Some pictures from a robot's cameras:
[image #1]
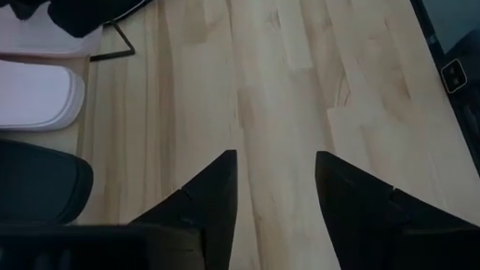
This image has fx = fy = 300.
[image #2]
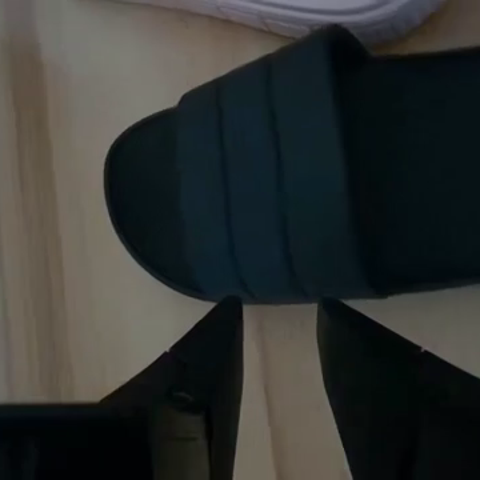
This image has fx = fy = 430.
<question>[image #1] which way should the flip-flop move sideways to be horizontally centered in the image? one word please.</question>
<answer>right</answer>
